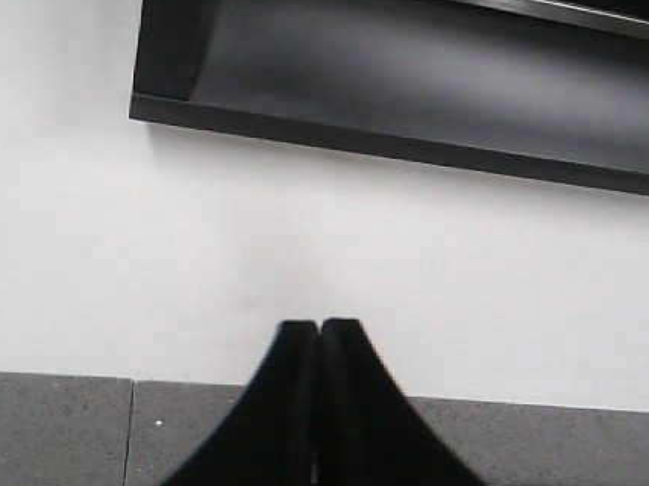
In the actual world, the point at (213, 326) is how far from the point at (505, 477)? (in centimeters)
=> 29.9 centimeters
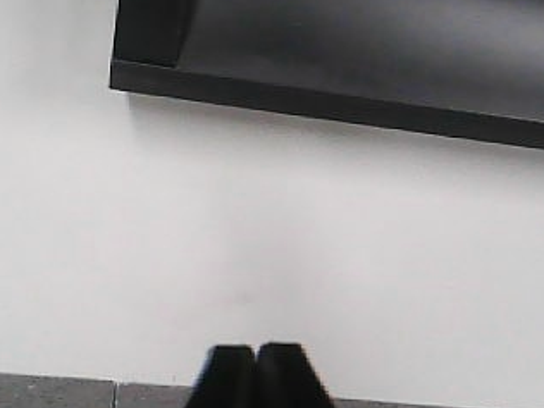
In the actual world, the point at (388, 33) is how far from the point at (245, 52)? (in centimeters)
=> 8.5 centimeters
